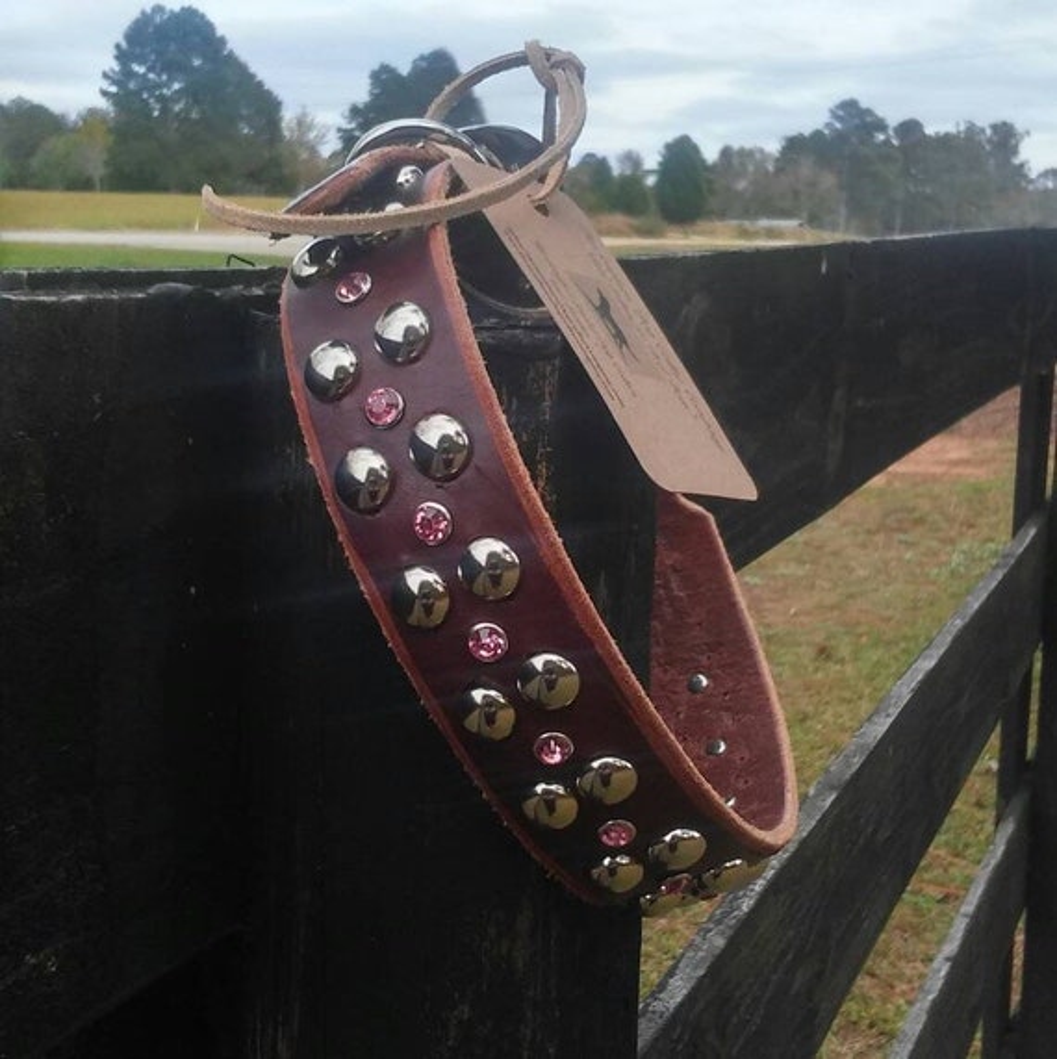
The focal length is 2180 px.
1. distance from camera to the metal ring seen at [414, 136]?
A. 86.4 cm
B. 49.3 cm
B.
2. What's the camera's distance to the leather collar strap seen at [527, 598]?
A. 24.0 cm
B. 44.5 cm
B.
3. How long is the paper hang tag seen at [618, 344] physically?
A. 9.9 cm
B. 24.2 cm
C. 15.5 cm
A.
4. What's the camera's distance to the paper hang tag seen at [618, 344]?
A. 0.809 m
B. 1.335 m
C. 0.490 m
C.
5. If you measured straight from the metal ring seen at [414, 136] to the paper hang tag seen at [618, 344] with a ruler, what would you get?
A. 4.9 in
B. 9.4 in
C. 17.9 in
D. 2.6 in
D.
